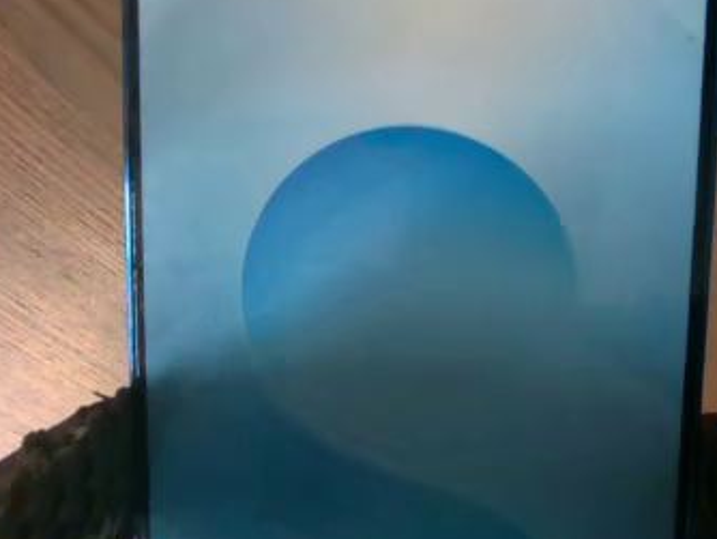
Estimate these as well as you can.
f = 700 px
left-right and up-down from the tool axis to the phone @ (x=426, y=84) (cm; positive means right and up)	0, 5
